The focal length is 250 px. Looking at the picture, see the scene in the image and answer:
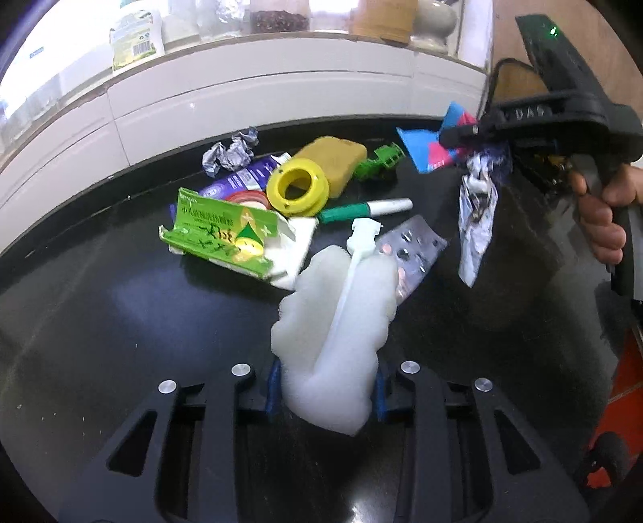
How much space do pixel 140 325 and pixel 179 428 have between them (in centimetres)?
14.3

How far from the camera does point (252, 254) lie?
0.18 m

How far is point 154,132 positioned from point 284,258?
10.10 inches

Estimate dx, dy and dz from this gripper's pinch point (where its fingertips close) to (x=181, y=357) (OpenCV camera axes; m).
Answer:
(-0.099, 0.033, 0.012)

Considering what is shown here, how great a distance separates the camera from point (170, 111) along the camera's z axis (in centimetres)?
22.3

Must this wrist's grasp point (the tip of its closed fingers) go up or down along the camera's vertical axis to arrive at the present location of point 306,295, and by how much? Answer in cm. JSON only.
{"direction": "up", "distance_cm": 2.0}

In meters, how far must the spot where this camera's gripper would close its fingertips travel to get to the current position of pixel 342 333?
0.04

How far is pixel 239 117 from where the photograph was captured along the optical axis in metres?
0.28

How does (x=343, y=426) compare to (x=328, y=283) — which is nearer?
(x=343, y=426)

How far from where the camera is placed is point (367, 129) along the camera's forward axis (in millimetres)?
345

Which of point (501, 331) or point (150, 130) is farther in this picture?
point (150, 130)

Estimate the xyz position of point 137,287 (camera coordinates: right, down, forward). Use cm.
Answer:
(-16.6, 2.4, 17.5)

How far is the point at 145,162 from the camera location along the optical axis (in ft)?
0.81

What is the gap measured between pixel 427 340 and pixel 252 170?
24.7cm

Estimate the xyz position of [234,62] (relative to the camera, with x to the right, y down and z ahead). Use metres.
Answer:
(-0.107, -0.241, 0.213)

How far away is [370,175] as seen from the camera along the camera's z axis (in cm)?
27.0

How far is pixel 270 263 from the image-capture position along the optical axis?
177mm

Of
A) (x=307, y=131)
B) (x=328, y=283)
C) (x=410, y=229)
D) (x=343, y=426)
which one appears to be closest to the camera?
(x=343, y=426)

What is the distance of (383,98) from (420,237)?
0.850 feet

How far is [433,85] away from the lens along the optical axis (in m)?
0.32

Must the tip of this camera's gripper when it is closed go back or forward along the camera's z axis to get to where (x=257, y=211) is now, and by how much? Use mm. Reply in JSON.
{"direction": "forward", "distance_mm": 35}

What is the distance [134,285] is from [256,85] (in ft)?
0.89

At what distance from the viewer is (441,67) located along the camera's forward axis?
0.978 ft

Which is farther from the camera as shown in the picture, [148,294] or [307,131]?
[307,131]

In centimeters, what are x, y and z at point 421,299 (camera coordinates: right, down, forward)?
(7.7, 3.0, 18.1)

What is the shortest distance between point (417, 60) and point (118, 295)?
0.51 m

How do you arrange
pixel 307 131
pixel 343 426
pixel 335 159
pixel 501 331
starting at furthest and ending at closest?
pixel 307 131
pixel 335 159
pixel 501 331
pixel 343 426
